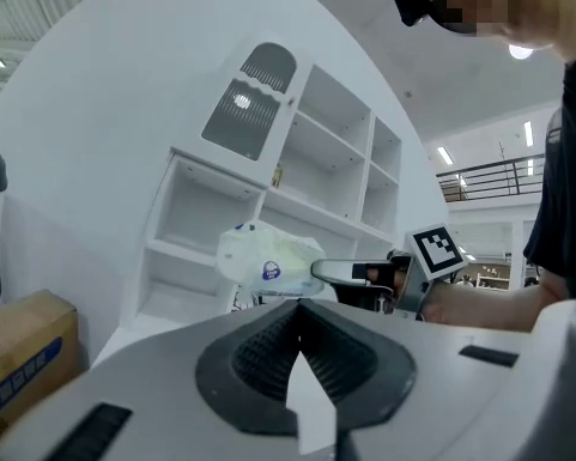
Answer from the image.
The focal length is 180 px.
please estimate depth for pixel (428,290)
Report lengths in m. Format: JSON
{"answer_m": 0.166}
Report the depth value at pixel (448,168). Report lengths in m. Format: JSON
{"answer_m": 4.845}
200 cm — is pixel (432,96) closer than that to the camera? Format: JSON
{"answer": false}
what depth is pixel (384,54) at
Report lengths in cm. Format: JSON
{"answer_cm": 264.2}
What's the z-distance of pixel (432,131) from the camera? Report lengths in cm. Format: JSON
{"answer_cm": 398.2}
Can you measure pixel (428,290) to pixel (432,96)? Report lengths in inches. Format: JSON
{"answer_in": 226.6}
